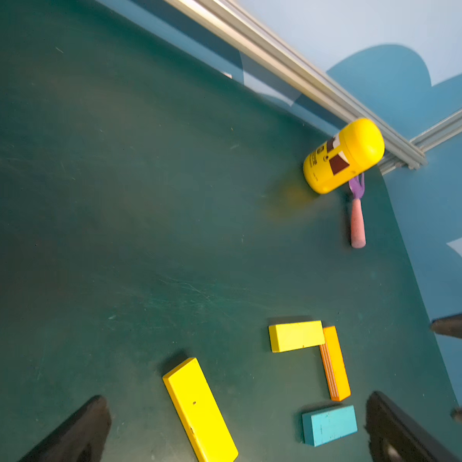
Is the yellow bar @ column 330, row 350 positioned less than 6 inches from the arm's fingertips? no
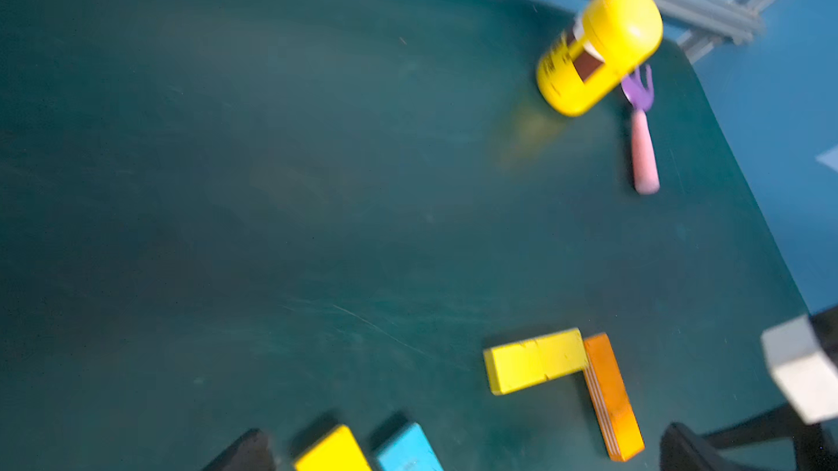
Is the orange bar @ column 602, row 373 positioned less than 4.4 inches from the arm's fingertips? no
